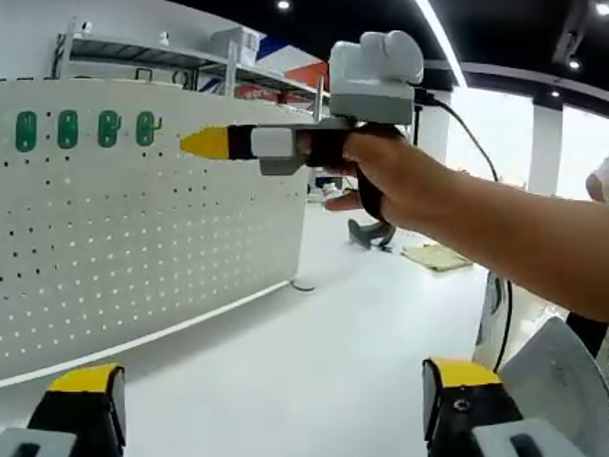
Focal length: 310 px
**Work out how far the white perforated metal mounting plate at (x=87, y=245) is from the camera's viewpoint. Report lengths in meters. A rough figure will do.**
0.31

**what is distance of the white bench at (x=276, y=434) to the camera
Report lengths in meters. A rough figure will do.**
0.29

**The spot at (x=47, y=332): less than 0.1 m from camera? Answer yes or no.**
no

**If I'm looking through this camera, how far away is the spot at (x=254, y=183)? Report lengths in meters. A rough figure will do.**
0.53

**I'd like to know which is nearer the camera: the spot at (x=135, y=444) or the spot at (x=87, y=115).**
spot at (x=135, y=444)

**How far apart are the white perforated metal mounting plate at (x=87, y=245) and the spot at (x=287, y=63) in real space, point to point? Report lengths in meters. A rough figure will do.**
4.35

